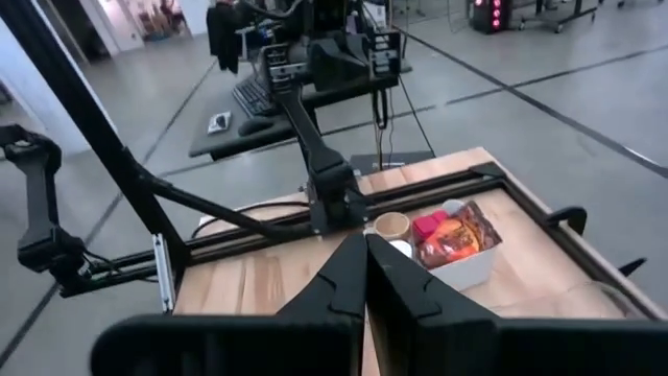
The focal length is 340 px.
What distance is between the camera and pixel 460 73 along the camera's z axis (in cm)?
377.6

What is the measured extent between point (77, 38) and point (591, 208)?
7087 millimetres

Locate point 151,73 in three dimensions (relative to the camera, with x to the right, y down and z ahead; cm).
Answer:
(-291.1, -185.3, 537.4)

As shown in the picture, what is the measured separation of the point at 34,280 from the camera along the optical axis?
7.442 ft

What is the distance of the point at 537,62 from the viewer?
355.9 centimetres

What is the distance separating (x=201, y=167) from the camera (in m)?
3.189

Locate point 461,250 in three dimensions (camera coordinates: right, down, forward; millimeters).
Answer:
(202, 95, 537)

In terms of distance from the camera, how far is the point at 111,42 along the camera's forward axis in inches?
220.79

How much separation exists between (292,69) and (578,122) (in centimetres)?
283.7

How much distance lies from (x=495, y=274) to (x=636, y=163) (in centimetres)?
213.7

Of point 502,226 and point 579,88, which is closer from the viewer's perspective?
point 502,226

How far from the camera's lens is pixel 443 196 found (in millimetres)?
753

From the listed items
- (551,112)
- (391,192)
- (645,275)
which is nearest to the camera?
(391,192)

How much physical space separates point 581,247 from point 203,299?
69.7 centimetres

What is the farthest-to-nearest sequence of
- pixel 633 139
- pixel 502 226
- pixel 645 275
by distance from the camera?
pixel 633 139, pixel 645 275, pixel 502 226

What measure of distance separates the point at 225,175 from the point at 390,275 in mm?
3045

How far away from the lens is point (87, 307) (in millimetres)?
1956

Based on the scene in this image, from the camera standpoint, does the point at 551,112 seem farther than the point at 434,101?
No

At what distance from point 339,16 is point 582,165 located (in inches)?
90.56

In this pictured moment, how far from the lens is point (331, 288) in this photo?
0.221ft

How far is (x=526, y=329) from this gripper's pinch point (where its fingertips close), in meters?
0.075

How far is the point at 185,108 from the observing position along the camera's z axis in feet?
14.826

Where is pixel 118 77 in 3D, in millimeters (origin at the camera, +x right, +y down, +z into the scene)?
(-3486, -1809, 5433)

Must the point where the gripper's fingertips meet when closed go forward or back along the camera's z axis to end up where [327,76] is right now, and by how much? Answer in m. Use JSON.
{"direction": "forward", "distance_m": 0.297}

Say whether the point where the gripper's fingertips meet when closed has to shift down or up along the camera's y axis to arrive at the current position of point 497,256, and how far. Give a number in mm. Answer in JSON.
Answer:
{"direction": "down", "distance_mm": 100}

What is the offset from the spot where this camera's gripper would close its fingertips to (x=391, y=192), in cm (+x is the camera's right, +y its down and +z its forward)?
(12.3, -1.2, 68.5)

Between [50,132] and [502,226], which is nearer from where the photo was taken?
[502,226]
